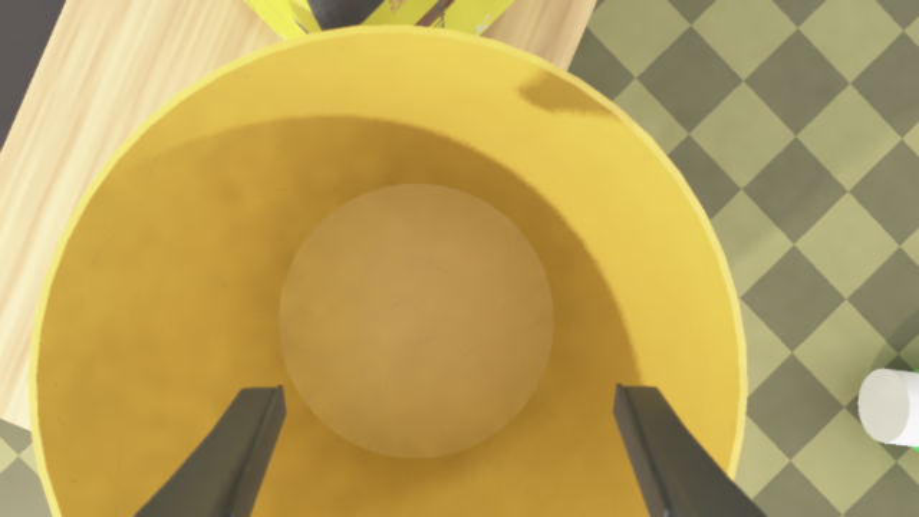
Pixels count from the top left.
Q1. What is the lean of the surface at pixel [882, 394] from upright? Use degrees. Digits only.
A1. 0

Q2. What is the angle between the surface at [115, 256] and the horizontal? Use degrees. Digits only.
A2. 88

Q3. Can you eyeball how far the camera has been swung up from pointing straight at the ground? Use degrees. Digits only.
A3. 2

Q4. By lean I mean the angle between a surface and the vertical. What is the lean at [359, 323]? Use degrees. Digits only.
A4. 90

